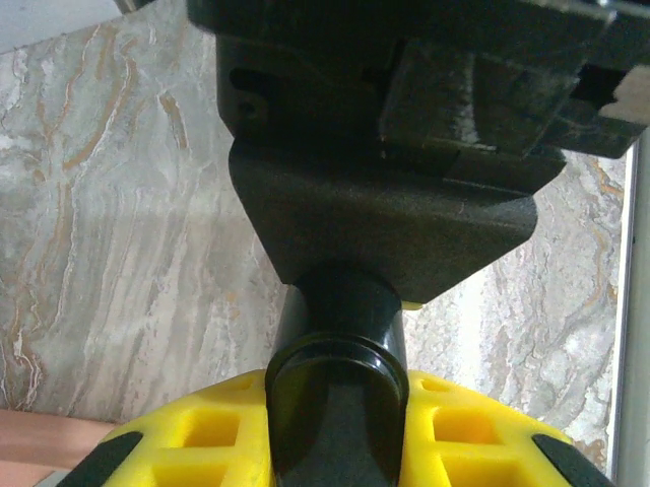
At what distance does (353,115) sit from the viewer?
65 millimetres

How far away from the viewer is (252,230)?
0.551 feet

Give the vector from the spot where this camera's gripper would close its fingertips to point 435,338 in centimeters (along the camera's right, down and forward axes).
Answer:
(4.4, 0.6, 7.9)

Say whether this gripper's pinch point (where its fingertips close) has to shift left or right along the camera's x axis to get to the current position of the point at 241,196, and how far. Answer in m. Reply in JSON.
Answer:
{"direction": "left", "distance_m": 0.018}

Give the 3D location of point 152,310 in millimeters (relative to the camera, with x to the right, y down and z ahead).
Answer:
(-75, 28, 168)

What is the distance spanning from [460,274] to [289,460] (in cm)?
5.1

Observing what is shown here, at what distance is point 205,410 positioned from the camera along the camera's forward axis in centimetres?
7.1

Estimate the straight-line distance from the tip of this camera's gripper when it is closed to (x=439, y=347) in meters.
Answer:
0.093

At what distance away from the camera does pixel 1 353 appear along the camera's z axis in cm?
16.5

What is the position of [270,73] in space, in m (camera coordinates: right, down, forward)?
(-0.009, -0.026, 0.060)

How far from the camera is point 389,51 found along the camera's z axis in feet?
0.137

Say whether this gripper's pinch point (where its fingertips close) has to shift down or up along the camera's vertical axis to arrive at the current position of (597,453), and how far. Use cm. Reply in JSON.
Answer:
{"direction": "down", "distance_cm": 5.9}

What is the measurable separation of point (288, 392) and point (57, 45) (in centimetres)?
17.8

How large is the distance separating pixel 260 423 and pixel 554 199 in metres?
0.160

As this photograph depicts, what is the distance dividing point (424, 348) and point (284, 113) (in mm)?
135

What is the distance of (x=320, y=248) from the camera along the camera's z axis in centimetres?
8.3

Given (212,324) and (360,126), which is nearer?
(360,126)

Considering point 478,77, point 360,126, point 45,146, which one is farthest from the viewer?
point 45,146

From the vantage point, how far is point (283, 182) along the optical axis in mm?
70

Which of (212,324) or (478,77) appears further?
(212,324)

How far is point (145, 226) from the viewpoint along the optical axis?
16.6cm

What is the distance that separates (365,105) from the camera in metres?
0.063

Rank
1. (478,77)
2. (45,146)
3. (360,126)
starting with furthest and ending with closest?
(45,146), (360,126), (478,77)

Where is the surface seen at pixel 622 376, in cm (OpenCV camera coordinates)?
(13.1, 5.9, 17.6)

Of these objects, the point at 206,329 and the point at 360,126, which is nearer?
the point at 360,126
